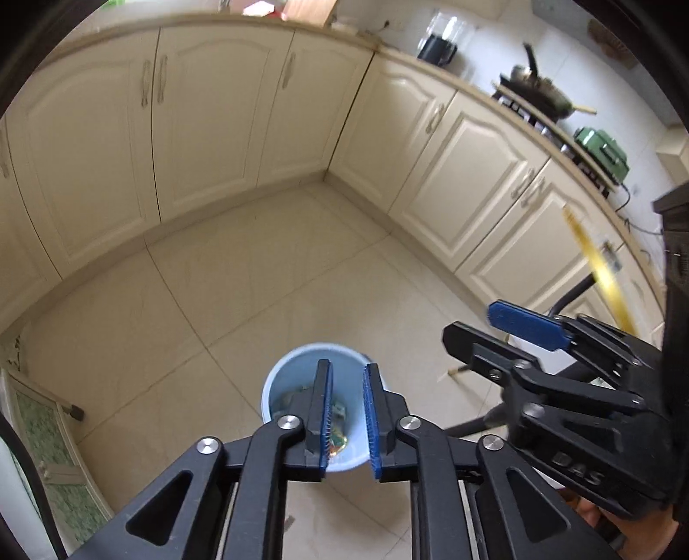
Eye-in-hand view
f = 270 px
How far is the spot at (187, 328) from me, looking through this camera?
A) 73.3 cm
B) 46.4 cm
A
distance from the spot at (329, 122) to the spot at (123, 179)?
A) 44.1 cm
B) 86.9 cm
B
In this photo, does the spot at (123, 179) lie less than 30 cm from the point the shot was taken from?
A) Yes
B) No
B
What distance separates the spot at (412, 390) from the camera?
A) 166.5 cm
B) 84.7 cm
B
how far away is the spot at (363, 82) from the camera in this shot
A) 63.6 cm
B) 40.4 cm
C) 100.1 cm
C
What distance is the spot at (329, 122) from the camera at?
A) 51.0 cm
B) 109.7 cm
B
